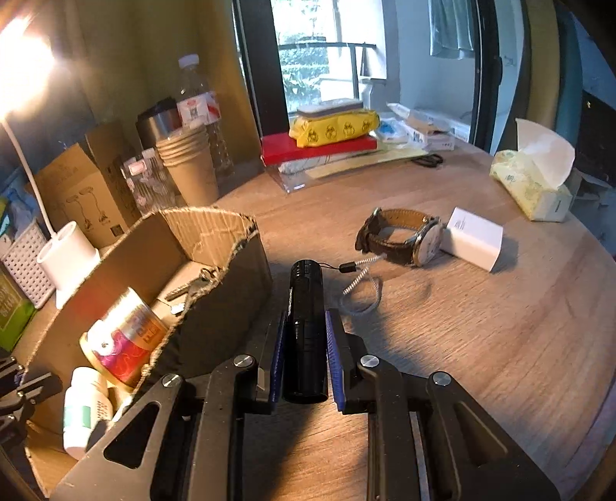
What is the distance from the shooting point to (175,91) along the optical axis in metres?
0.298

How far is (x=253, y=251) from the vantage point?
0.153m

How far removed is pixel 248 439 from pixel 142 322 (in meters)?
0.102

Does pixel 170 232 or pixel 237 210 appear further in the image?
pixel 237 210

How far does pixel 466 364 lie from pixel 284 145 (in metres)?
0.364

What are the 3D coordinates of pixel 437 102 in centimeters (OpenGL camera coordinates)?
(126.2, 142.9, -173.1)

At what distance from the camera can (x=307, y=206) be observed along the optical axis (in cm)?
28.3

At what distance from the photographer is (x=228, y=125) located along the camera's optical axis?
35.0 cm

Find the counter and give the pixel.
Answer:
(482, 329)

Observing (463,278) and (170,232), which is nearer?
(463,278)

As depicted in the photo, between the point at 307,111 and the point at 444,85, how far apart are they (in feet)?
7.327

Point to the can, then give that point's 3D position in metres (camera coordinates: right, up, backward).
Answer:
(122, 333), at (-0.121, -0.054, -0.114)

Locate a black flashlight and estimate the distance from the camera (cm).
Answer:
(305, 309), 12.0 cm

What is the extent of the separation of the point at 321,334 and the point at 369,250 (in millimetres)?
121

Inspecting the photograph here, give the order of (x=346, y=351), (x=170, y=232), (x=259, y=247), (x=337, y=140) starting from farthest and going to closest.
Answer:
(x=337, y=140), (x=170, y=232), (x=259, y=247), (x=346, y=351)

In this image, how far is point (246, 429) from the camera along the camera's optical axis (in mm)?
116

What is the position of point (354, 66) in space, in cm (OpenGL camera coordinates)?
(43.0, 168.6, -168.0)

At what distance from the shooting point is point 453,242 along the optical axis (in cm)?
18.6

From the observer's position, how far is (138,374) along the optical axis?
0.369 ft

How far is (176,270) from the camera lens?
0.221 metres
